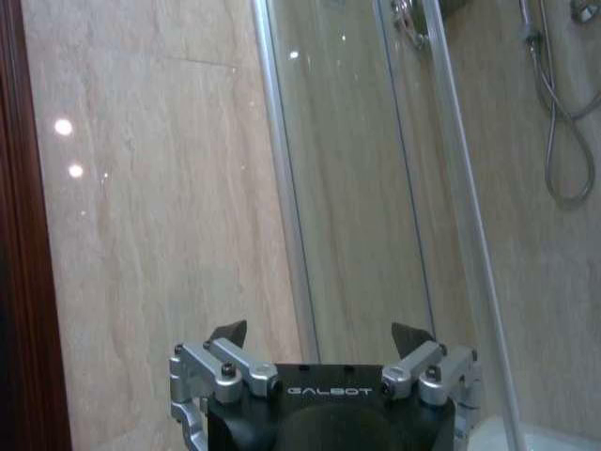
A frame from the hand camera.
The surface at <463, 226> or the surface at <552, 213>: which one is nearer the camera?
surface at <463, 226>
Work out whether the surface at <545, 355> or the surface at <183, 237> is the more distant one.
surface at <545, 355>
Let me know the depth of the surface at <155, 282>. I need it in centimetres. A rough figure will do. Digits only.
66
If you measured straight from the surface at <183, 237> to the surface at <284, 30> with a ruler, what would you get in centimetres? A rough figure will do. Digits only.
51
